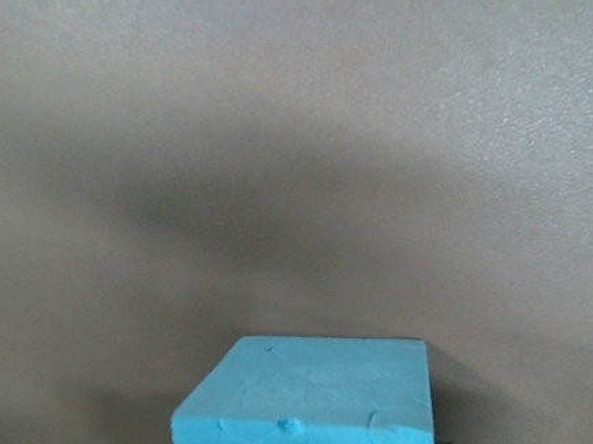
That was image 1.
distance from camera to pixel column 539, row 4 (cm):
14.6
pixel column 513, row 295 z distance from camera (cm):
15.6
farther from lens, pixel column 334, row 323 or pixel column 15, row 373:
pixel column 15, row 373
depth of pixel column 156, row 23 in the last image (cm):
17.0
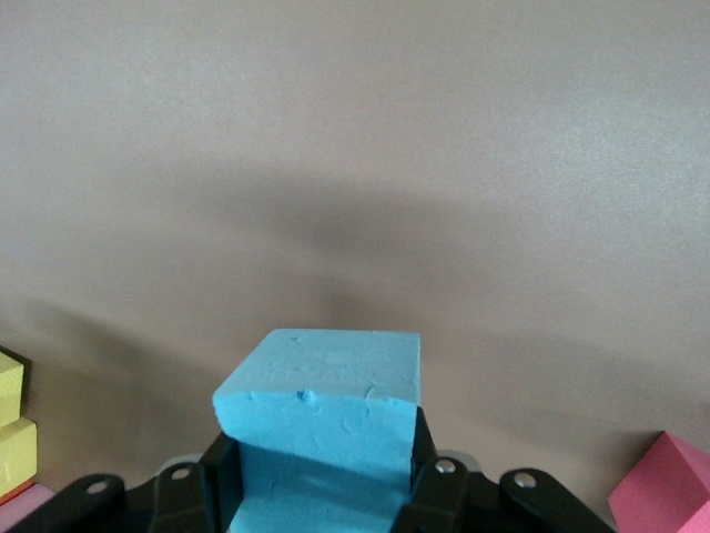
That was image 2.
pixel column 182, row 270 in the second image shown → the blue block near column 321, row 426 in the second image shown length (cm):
25.1
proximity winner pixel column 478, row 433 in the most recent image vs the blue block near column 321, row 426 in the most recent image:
blue block near column 321, row 426 in the most recent image
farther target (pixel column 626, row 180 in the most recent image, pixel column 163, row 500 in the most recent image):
pixel column 626, row 180 in the most recent image
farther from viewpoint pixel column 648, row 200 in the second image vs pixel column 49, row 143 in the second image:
pixel column 49, row 143 in the second image
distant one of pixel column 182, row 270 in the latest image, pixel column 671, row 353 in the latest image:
pixel column 182, row 270 in the latest image
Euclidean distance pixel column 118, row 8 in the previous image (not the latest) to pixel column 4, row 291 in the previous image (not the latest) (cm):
10.8
